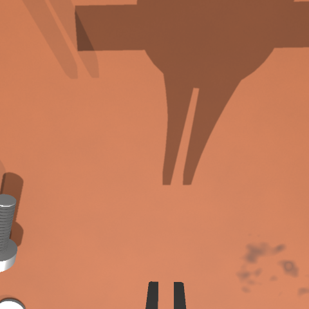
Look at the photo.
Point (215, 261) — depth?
approximately 8.3 in
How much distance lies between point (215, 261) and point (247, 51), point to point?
approximately 4.8 in
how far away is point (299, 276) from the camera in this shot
approximately 8.4 in
